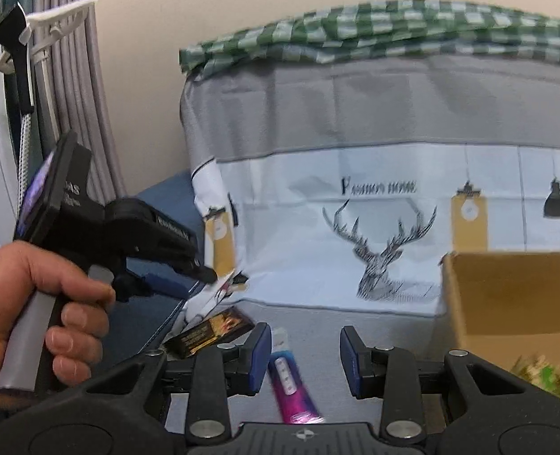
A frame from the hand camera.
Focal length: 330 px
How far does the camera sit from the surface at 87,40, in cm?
75.2 centimeters
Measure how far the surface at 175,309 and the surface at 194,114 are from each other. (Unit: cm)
34.6 centimeters
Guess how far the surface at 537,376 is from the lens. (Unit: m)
0.180 meters
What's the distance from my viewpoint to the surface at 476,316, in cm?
30.0 centimeters
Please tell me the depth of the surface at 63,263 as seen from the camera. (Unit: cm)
18.7 centimeters
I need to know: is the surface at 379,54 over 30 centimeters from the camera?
yep
